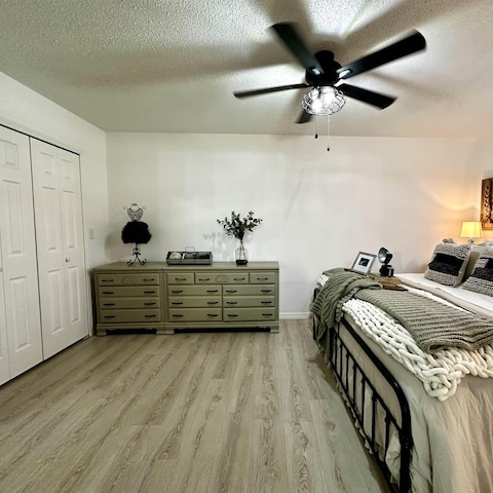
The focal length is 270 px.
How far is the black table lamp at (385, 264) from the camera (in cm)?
272.2
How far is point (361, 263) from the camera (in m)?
2.90
